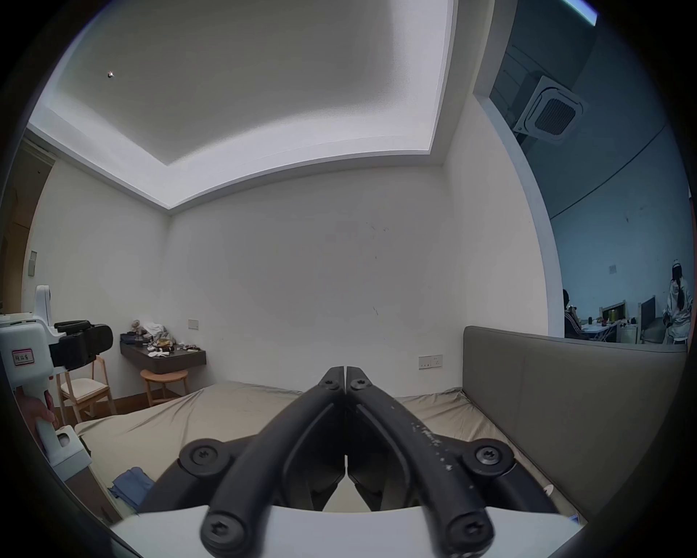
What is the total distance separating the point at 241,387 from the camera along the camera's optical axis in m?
1.429

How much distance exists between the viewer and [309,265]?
1589 millimetres

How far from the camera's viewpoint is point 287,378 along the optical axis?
1471mm

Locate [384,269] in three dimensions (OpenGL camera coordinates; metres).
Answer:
(0.266, 0.073, -1.493)

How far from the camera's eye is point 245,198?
1.825 metres

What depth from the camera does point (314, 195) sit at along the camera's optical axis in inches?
66.59

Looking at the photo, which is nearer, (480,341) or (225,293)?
(480,341)

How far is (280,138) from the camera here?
155.4cm

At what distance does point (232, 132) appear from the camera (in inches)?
54.17

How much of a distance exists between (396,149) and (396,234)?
2.548 feet

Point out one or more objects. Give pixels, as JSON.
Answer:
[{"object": "blue garment", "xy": [129, 486]}]

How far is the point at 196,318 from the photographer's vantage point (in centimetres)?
170.7

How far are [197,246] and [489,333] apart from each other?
2.662 metres

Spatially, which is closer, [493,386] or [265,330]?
[493,386]

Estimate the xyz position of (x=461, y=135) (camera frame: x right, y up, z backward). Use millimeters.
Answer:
(774, 988, -1049)

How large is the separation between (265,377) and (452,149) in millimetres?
2376

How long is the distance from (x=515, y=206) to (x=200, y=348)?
8.690ft

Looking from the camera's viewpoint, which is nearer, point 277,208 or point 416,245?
point 416,245
